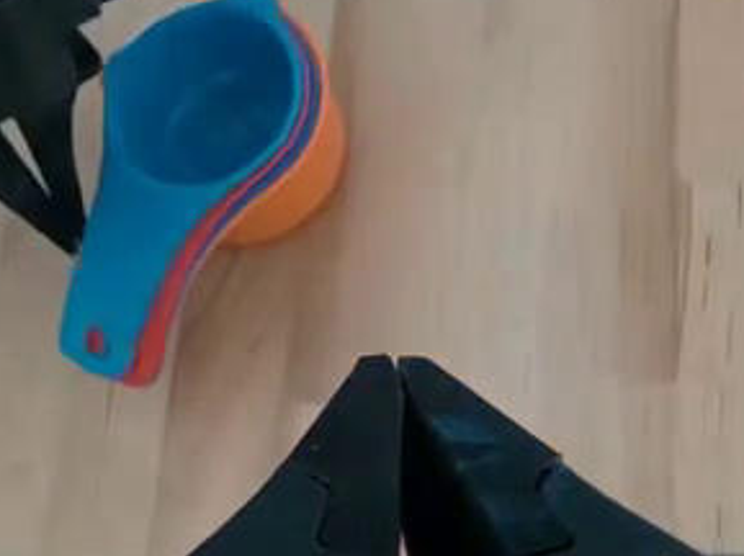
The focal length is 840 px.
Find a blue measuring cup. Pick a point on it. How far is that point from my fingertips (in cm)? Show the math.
Where the fingertips would meet: pixel (404, 386), depth ≈ 10.9 cm
Blue measuring cup: pixel (207, 81), depth ≈ 30.9 cm
Forward = object depth − fingertip depth = 30.9 − 10.9 = 20.0 cm
Right of the fingertips ≈ -5.3 cm
Down from the fingertips ≈ -7.9 cm
Total distance = √(forward² + right² + down²) = √(20.0² + (-5.3)² + (-7.9)²) = 22.1 cm
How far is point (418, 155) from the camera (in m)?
0.332
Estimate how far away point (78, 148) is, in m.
0.372
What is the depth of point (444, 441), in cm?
7.9
